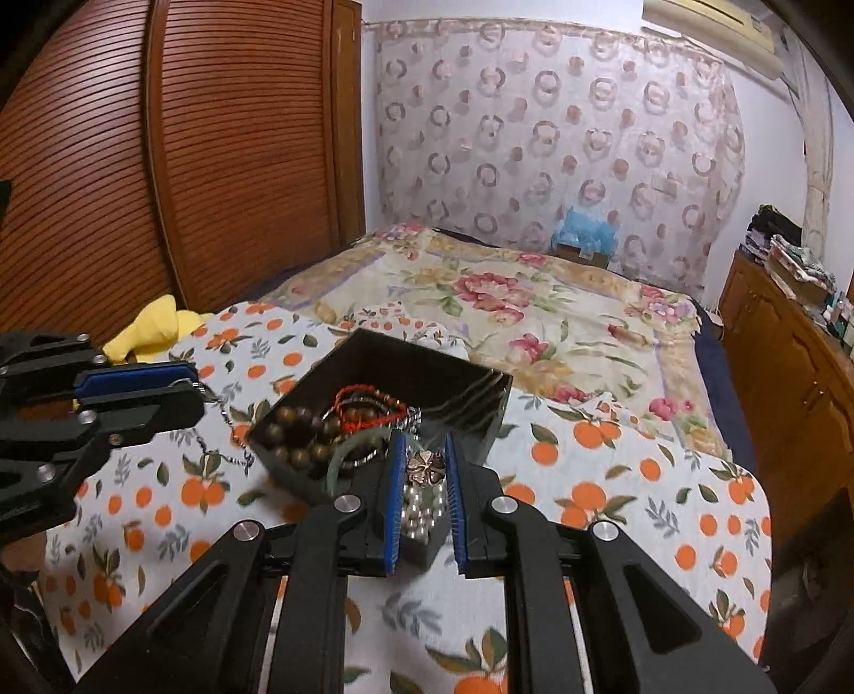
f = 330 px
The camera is 20.6 centimeters above the tabletop.
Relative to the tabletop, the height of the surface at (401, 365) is 3.8 centimeters.
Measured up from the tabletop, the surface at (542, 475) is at 0.0 centimeters.
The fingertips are 9.4 centimeters off the tabletop.
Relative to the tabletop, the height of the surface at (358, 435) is 3.0 centimeters.
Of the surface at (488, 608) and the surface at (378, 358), the surface at (378, 358) is higher.
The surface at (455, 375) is 4.5 centimeters above the tabletop.
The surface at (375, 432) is 2.9 centimeters above the tabletop.
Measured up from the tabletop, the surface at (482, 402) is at 3.8 centimeters.
